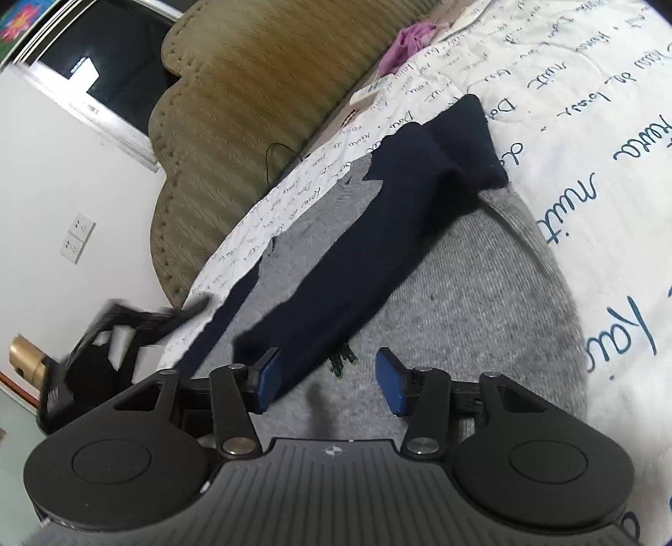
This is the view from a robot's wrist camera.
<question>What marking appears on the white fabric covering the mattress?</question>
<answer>The white fabric is printed with blue cursive-style lettering.</answer>
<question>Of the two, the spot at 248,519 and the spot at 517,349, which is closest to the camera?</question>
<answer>The spot at 248,519.</answer>
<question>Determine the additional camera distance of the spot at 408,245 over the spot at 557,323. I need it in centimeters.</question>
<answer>8.9 centimeters.</answer>
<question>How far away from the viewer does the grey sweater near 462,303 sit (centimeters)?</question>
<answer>13.8 centimeters.</answer>
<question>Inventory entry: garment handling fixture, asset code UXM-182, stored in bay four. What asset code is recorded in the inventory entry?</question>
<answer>UXM-182</answer>
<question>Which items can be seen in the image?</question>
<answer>A garment, a bed with a sheet and headboard, a wall outlet, a pink cloth and a black gripper are visible.</answer>
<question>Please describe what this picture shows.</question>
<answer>A gripper is positioned over a grey and navy garment lying on a bed with a tufted headboard, in a room with white walls.</answer>
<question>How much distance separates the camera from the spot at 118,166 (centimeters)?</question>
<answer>84.5 centimeters.</answer>
